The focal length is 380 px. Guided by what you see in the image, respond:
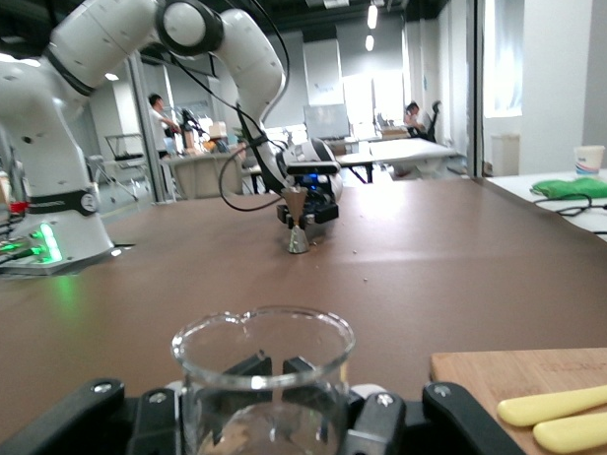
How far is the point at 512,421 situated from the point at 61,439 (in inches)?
10.49

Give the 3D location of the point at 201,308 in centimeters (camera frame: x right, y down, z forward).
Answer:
(-14.0, 11.2, 52.4)

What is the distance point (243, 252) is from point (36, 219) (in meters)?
0.42

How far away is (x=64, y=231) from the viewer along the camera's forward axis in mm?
763

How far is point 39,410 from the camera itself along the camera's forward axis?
0.35 meters

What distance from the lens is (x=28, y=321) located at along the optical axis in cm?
54.0

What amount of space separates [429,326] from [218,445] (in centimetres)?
37.2

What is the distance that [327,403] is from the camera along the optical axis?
116 millimetres

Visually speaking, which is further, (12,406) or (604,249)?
(604,249)

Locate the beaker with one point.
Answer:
[262,382]

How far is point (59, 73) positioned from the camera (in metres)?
0.74

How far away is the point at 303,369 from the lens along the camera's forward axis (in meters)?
0.13

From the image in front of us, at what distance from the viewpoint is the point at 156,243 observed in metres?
0.88

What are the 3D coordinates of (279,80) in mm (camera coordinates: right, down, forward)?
(-51, -309, 797)

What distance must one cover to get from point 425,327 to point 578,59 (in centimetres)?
268.5

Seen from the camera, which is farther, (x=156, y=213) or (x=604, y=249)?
(x=156, y=213)

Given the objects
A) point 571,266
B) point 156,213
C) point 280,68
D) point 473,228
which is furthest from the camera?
point 156,213

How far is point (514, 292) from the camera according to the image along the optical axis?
0.47 metres
